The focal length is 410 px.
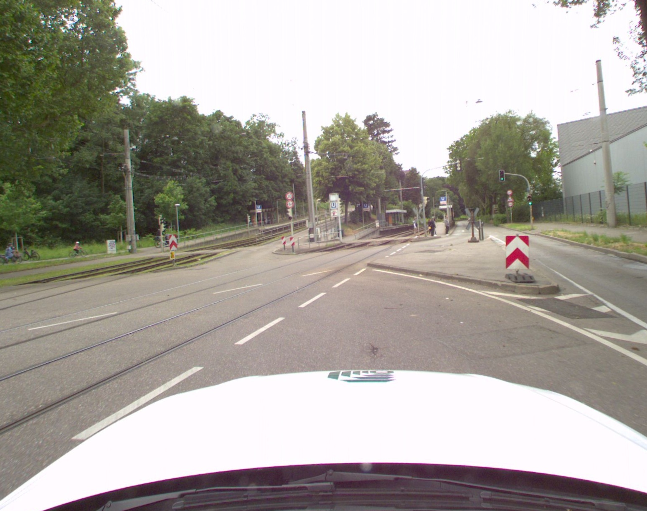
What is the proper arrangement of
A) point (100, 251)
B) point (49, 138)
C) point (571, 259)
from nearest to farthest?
point (571, 259), point (49, 138), point (100, 251)

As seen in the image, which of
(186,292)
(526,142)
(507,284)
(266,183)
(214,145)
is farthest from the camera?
(266,183)

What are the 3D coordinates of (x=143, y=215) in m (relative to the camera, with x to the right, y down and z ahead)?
(-21.35, -4.88, 50.17)

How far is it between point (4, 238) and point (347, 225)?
3527 centimetres

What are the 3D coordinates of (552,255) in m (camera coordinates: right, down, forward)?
(8.53, 0.00, 14.48)

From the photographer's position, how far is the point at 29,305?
11.6 m

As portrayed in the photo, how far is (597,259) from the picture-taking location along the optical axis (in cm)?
1301

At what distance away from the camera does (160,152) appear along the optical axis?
6046 centimetres

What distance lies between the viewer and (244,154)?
7019 cm

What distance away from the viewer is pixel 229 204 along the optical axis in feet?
193

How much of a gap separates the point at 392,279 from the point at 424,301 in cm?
307

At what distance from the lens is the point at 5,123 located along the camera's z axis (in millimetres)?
22272

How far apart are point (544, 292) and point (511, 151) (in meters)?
46.5

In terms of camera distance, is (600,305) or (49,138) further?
(49,138)

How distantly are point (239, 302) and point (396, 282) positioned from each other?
148 inches

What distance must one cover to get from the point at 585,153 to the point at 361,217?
32.0m

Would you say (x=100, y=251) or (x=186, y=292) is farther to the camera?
(x=100, y=251)

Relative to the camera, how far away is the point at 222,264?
68.8 feet

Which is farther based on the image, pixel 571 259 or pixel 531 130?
pixel 531 130

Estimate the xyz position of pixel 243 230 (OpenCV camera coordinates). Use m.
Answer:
(-11.38, -3.76, 59.76)

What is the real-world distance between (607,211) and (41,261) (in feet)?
140

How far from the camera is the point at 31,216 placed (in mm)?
37060

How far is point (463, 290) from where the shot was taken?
8339 mm
